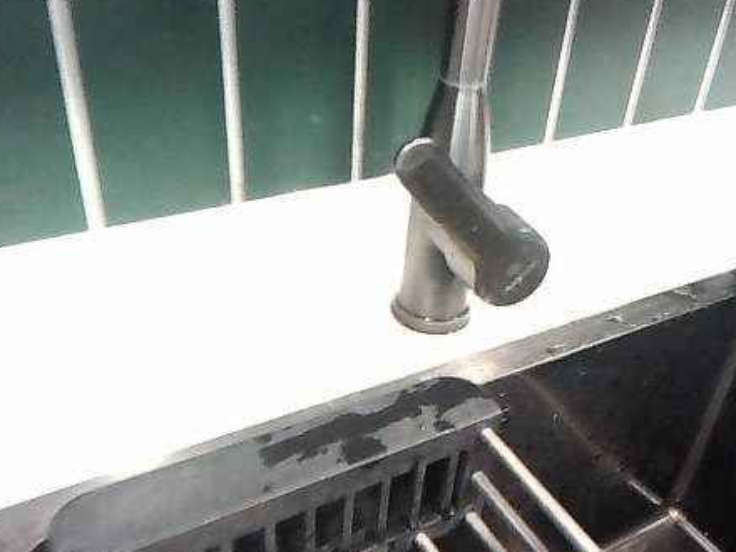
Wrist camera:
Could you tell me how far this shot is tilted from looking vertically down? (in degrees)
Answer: Roughly 58 deg
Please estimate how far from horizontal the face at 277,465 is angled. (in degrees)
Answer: Roughly 2 deg
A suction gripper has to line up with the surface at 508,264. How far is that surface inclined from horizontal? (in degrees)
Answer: Roughly 85 deg
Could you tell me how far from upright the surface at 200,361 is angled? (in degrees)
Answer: Roughly 90 deg
